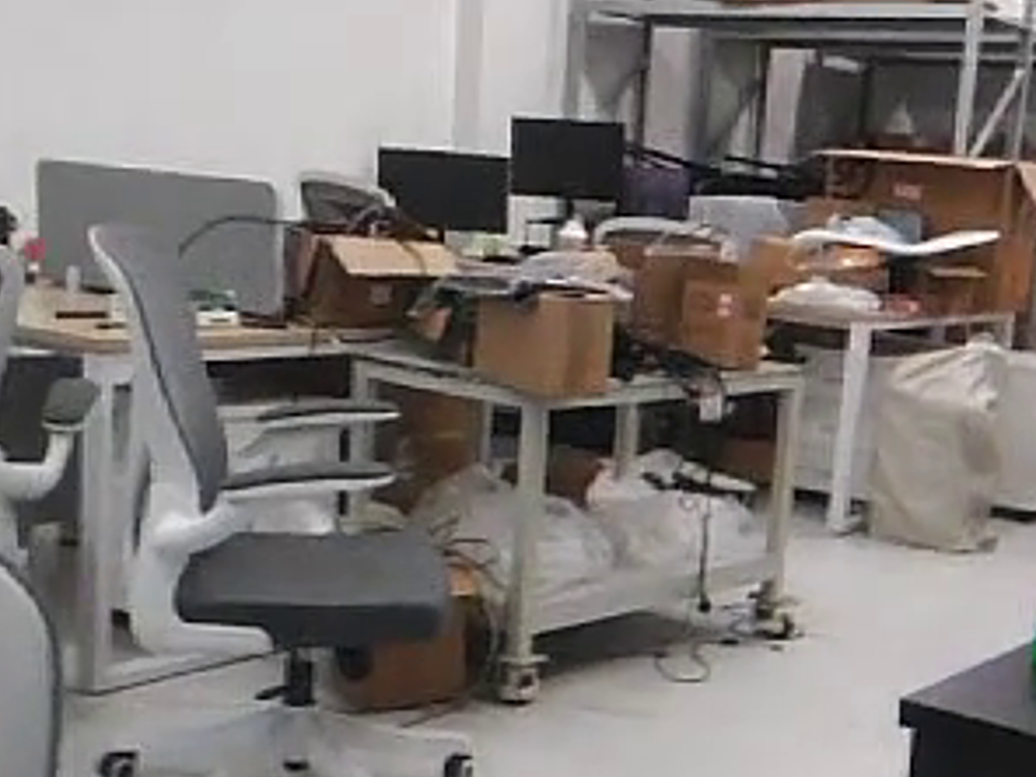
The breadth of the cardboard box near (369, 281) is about 0.25 m.
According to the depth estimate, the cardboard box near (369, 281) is 3.60 m from the camera.
